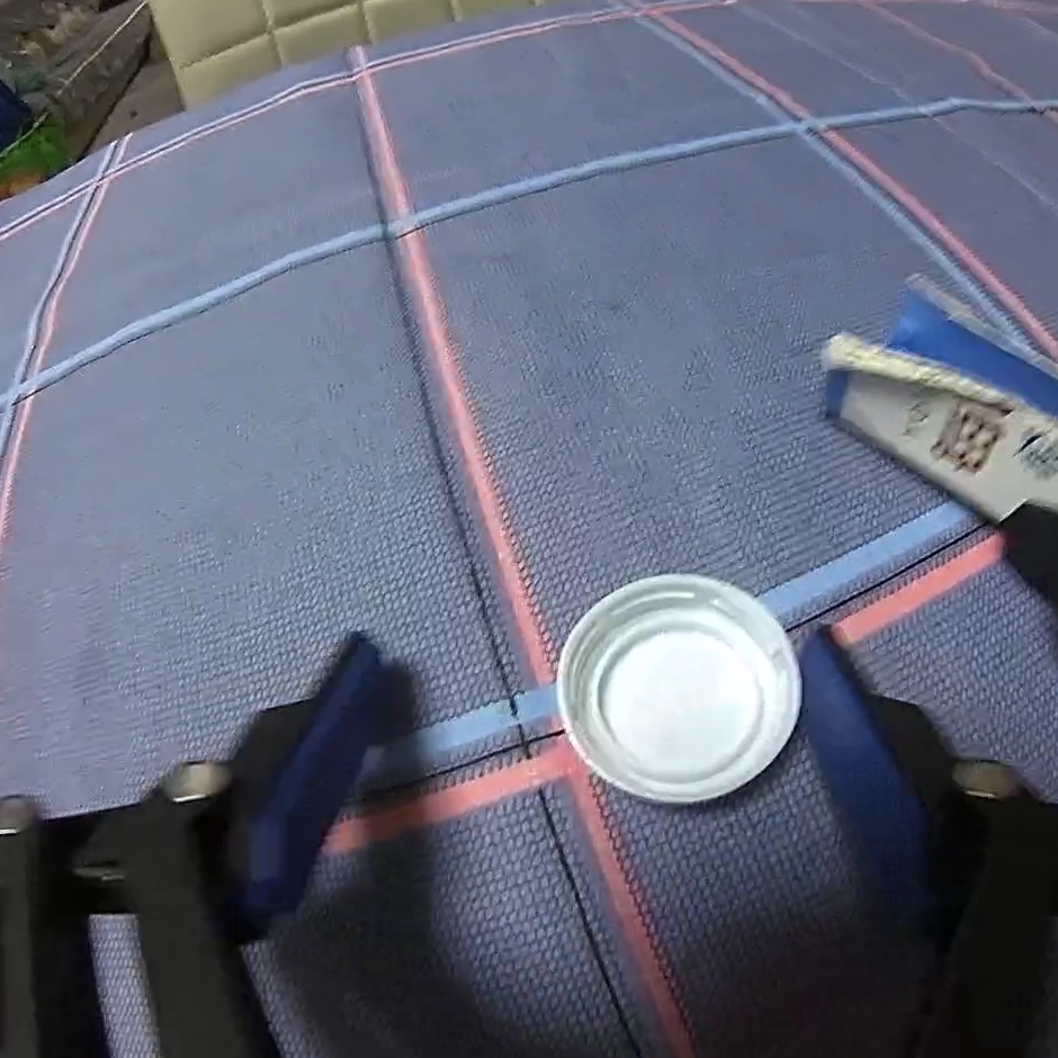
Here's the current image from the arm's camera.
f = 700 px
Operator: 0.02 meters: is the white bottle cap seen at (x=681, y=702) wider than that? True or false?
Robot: True.
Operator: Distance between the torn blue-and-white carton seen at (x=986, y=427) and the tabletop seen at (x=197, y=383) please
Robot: Estimated: 20.0 centimeters.
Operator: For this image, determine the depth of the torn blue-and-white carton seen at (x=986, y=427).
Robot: Maybe 12.2 centimeters.
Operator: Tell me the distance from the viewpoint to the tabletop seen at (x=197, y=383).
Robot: It's about 17.6 centimeters away.
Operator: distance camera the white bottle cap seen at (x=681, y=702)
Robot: Maybe 11.6 centimeters.
